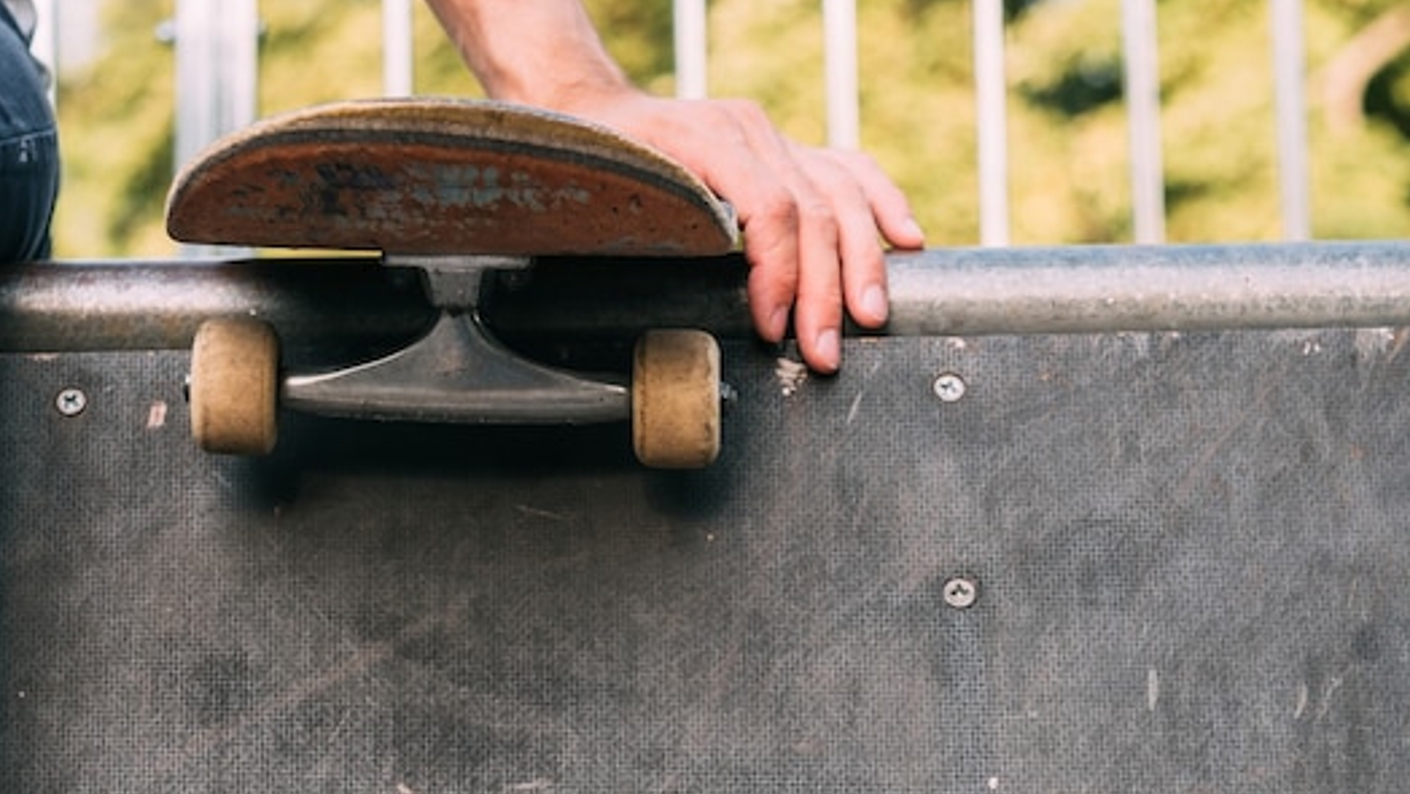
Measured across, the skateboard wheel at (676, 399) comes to 0.03 meters.
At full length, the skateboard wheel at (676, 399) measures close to 0.05 meters.
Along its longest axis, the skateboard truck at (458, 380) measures 0.20 meters.
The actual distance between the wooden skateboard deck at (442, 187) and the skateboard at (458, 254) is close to 0.06 meters.
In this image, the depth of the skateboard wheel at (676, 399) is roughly 1.29 meters.
